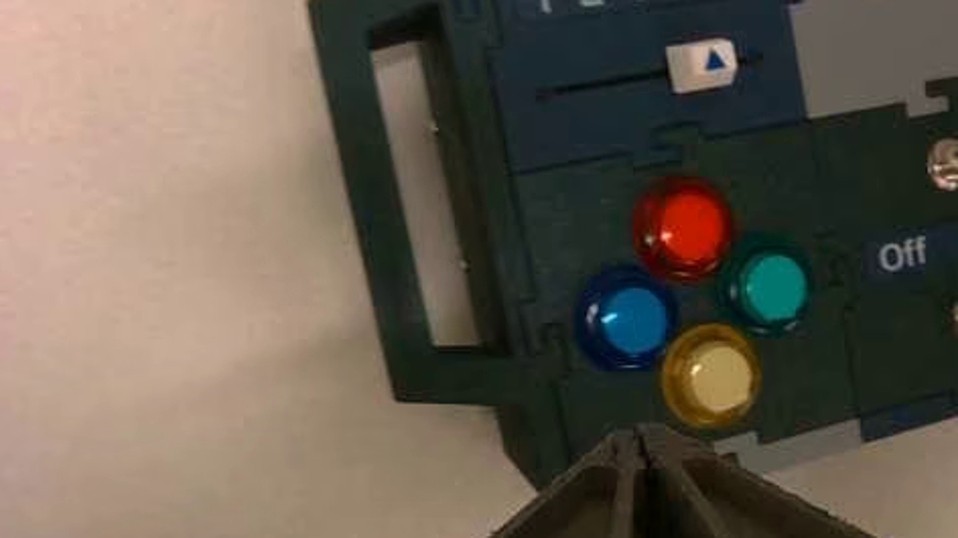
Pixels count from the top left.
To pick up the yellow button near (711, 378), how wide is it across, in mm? The width across the yellow button near (711, 378) works out to 31 mm.
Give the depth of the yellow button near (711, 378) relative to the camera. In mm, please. Looking through the camera, the yellow button near (711, 378) is about 269 mm away.
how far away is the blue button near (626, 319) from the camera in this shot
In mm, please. The blue button near (626, 319) lies at roughly 261 mm from the camera.
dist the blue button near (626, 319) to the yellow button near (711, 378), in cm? From the blue button near (626, 319) to the yellow button near (711, 378) it is 3.3 cm.
